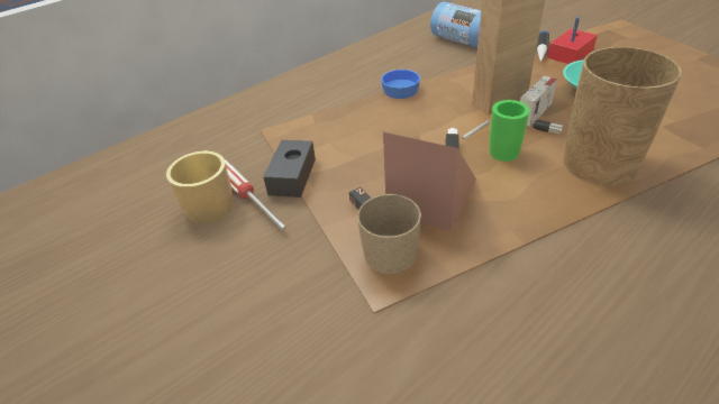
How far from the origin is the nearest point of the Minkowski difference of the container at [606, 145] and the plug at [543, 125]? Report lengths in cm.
Approximately 3cm.
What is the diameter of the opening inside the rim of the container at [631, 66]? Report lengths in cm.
Approximately 9cm.
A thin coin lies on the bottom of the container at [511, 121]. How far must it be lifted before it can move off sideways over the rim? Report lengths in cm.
Approximately 6cm.
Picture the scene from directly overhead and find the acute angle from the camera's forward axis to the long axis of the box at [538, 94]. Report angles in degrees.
Approximately 43°.
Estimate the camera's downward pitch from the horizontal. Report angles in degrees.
Approximately 42°.
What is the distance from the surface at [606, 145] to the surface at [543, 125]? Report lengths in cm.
Approximately 12cm.
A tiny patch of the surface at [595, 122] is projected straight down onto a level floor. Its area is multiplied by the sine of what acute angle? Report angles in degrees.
Approximately 2°.
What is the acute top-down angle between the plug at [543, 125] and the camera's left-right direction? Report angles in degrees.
Approximately 30°.
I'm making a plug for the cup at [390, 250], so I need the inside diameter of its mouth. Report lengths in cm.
Approximately 6cm.
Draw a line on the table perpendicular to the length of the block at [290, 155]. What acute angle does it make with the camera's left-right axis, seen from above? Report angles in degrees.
Approximately 13°.
